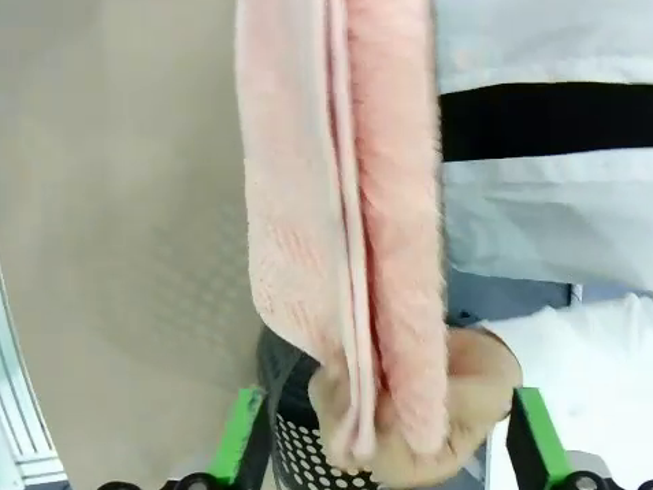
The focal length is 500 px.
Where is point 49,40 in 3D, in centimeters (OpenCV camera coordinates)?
(-33.5, -24.8, 49.5)

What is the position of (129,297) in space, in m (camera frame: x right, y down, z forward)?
(-0.245, 0.062, 0.578)

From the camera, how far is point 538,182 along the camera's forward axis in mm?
509

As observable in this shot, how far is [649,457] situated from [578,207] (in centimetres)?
98.0

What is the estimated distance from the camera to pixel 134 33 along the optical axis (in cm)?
52.7

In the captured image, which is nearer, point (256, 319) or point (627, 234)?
point (627, 234)

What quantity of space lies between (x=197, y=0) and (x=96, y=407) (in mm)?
527

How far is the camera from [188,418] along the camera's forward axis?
0.623 metres

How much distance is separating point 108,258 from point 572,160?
53.6 cm

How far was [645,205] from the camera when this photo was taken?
40.0 centimetres

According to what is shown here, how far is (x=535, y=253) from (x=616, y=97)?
23.2cm

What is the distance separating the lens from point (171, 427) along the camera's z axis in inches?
24.30

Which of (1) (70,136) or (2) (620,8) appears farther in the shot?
(1) (70,136)

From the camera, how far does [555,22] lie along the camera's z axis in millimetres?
456

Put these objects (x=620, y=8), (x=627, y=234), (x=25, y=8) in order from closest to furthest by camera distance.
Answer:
(x=620, y=8), (x=627, y=234), (x=25, y=8)

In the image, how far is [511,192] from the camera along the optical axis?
557mm

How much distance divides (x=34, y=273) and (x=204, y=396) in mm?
273

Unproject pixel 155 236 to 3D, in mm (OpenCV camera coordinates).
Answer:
(-208, -13, 577)

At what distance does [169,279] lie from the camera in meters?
0.590

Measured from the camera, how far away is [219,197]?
1.948 feet

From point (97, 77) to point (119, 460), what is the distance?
0.497 meters

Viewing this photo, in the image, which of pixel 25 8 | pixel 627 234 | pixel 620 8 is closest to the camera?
pixel 620 8

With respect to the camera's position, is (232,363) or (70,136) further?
(232,363)
